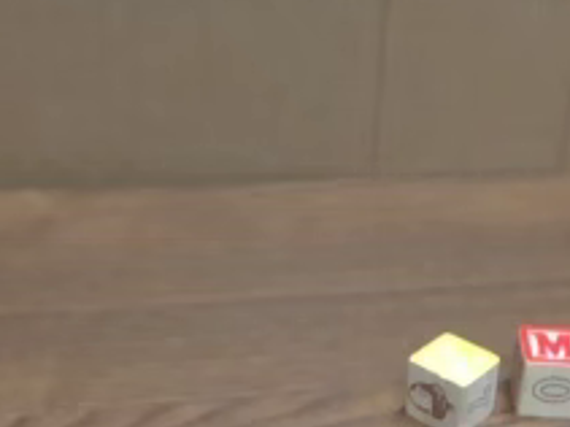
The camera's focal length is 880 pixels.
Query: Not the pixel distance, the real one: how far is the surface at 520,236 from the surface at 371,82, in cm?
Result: 15.3 centimetres
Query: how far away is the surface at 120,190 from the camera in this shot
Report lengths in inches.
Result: 24.2 inches
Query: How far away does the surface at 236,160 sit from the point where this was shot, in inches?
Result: 24.9 inches
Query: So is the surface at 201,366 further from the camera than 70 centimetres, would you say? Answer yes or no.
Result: No
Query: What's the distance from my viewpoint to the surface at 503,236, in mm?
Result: 554 millimetres
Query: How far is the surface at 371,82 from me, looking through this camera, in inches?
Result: 24.4 inches
